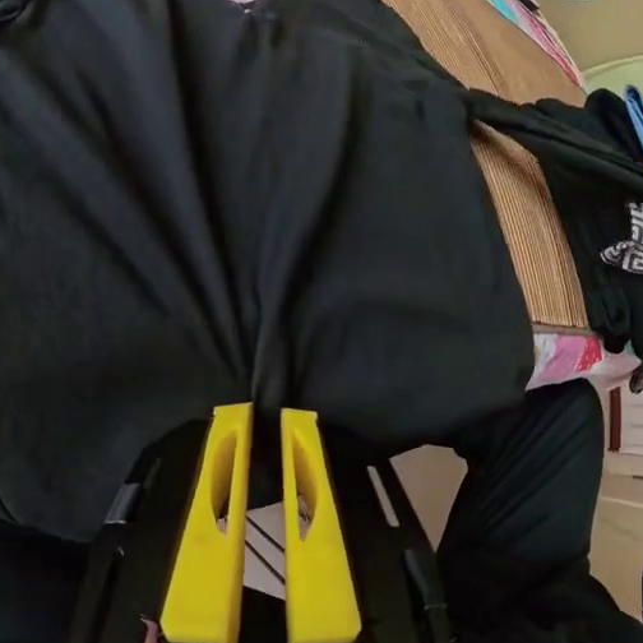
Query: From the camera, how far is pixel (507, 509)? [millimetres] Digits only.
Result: 393
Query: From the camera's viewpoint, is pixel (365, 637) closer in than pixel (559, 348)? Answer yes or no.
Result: Yes
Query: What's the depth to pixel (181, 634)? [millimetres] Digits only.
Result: 44
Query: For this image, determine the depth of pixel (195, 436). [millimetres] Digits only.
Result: 99
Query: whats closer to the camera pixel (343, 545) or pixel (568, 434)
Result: pixel (343, 545)
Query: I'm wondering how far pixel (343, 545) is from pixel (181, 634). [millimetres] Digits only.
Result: 40
